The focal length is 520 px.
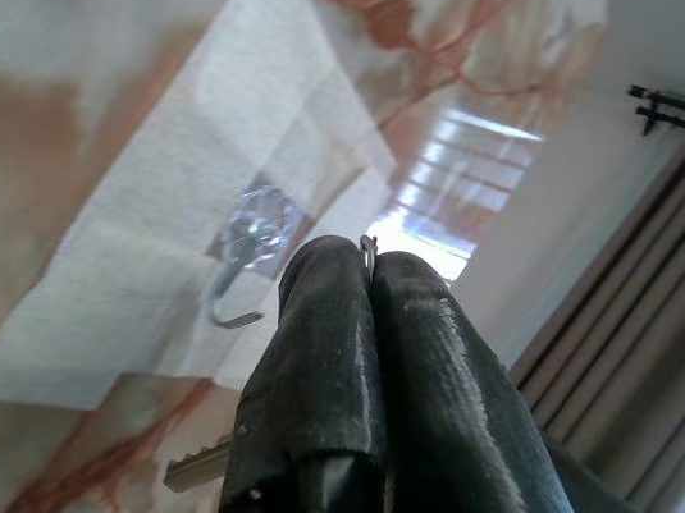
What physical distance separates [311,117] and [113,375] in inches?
3.19

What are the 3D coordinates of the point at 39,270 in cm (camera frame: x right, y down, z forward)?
(-5.6, 0.3, 9.1)

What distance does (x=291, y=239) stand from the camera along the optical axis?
15.5 cm

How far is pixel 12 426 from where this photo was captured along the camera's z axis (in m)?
0.10

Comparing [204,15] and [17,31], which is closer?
[17,31]

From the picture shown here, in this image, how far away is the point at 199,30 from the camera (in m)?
0.09

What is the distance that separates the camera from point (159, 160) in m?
0.10

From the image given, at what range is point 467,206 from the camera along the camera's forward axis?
27.9cm

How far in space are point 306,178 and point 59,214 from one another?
2.78 inches

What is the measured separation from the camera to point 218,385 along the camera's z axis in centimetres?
16.4

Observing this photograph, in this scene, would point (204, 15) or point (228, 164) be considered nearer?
point (204, 15)

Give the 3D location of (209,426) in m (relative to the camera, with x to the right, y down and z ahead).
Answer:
(-0.045, 0.057, 0.172)

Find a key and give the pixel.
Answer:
(199,465)

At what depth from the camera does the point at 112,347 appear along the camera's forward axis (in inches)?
4.52

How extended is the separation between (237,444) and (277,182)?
0.08 meters

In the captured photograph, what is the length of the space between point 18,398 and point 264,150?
0.07 meters

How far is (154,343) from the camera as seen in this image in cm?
12.7

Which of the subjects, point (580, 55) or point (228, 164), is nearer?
point (228, 164)
